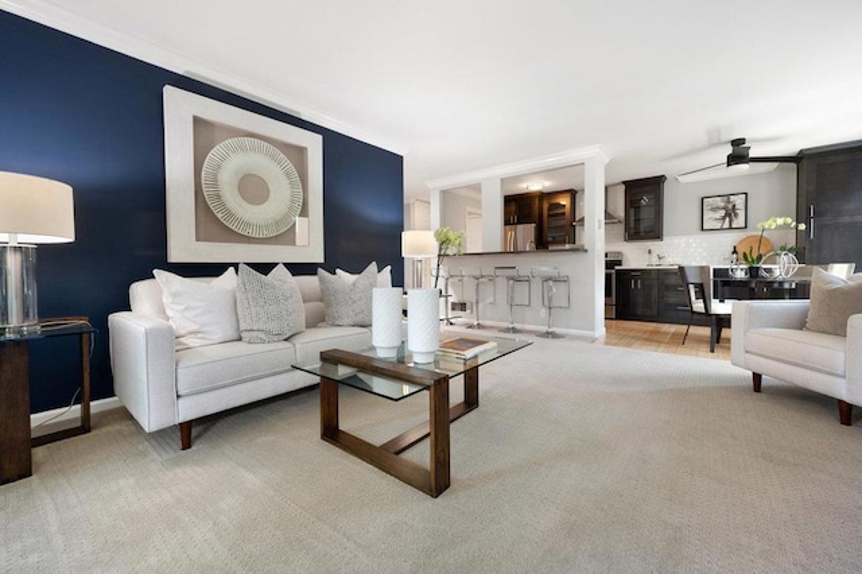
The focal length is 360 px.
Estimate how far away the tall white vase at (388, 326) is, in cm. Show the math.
Opposite edges: (386, 287), (386, 357)
Actual size ≈ 35.2 cm
Apparent size = 357 − 287 = 70 px
Depth = focal length × actual size ÷ apparent size = 360 × 35.2 ÷ 70 = 181.0 cm
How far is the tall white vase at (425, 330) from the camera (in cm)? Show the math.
Opposite edges: (423, 288), (423, 363)
Actual size ≈ 36.0 cm
Apparent size = 363 − 288 = 75 px
Depth = focal length × actual size ÷ apparent size = 360 × 36.0 ÷ 75 = 172.8 cm
